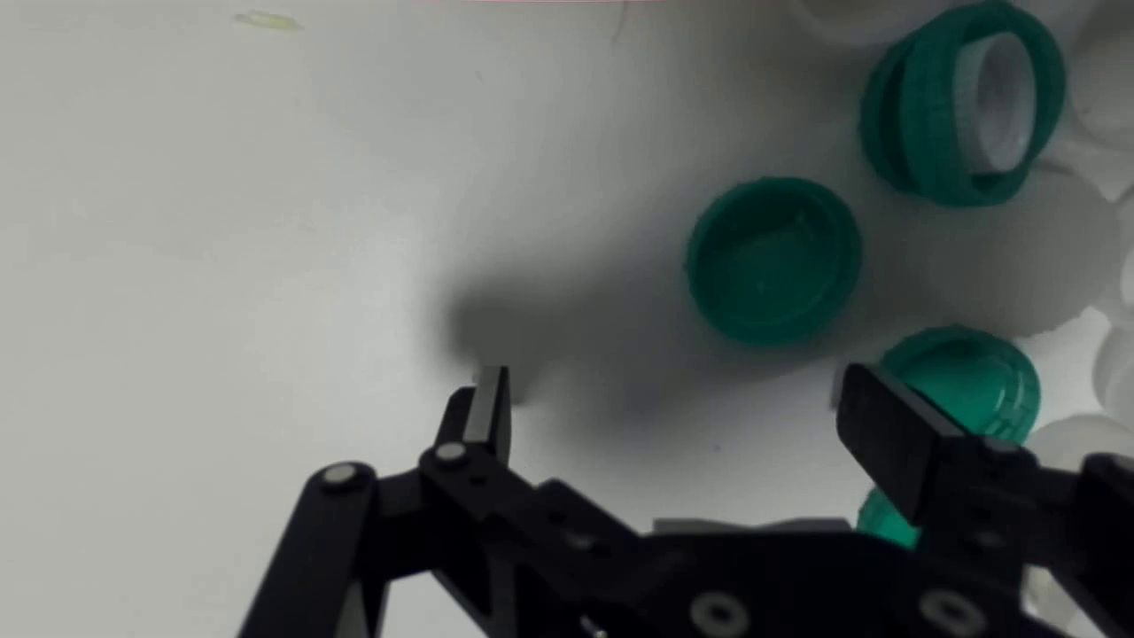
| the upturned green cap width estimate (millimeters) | 42 |
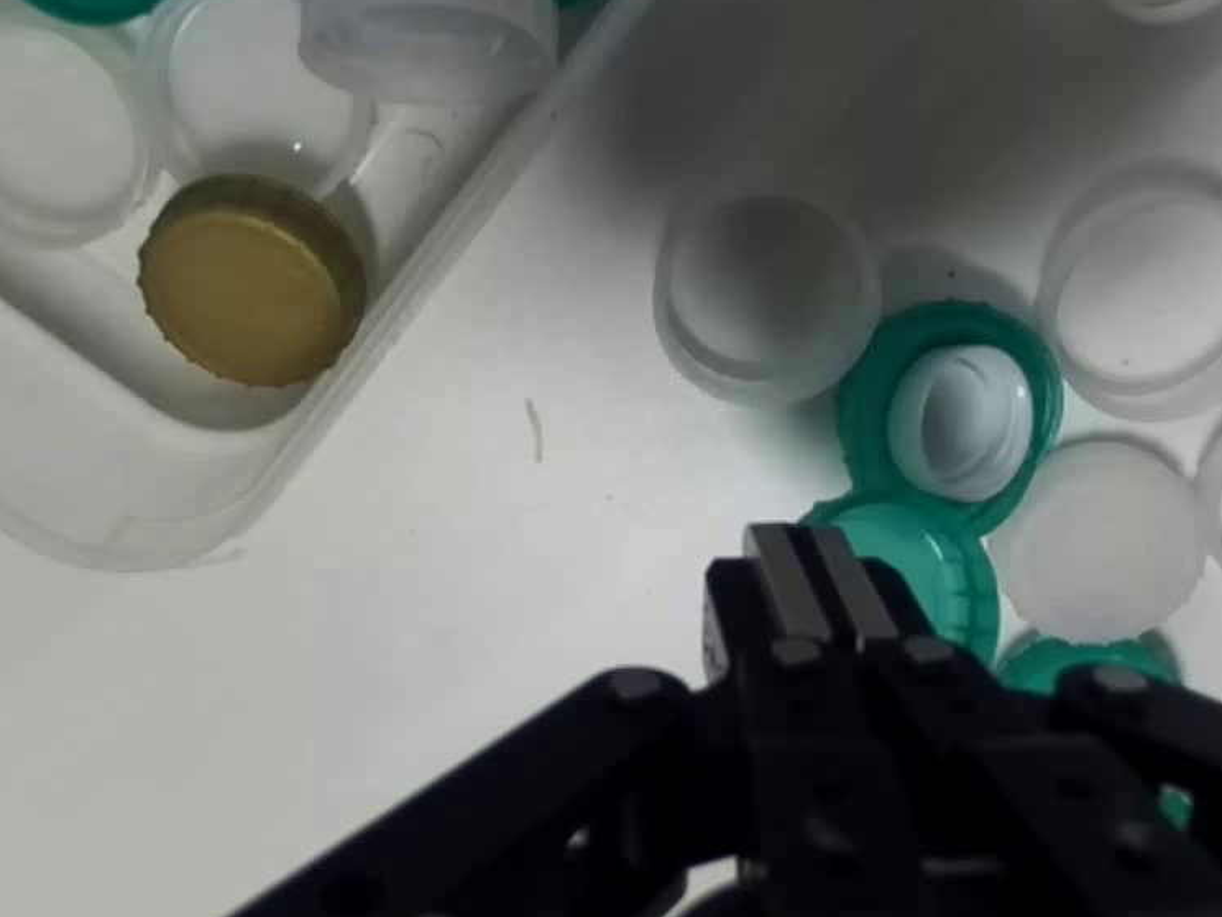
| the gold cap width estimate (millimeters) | 38 |
